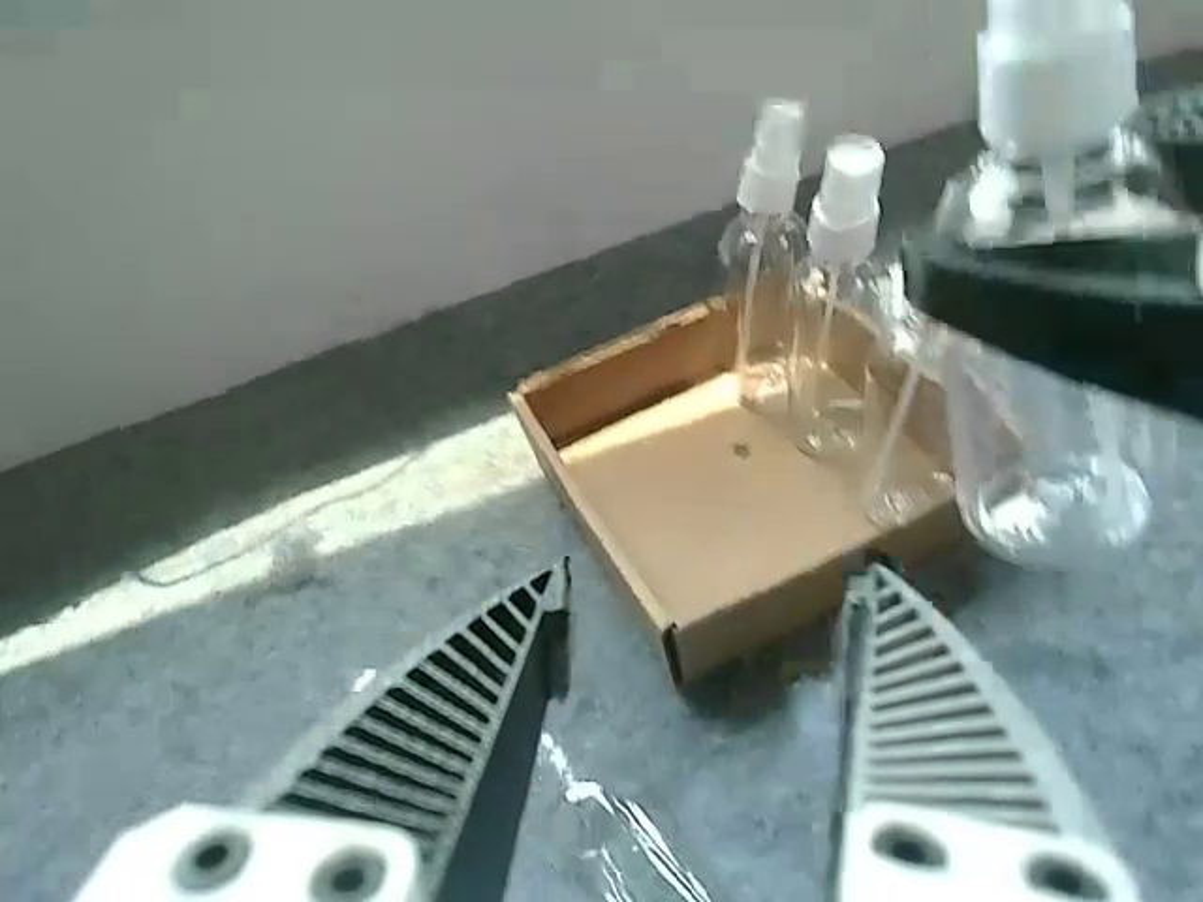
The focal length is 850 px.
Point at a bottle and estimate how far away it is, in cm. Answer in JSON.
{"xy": [837, 277], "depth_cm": 31.0}
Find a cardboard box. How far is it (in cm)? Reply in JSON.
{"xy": [728, 530], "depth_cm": 35.1}
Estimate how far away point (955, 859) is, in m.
0.07
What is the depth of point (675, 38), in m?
0.46
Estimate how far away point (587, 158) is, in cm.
48.9
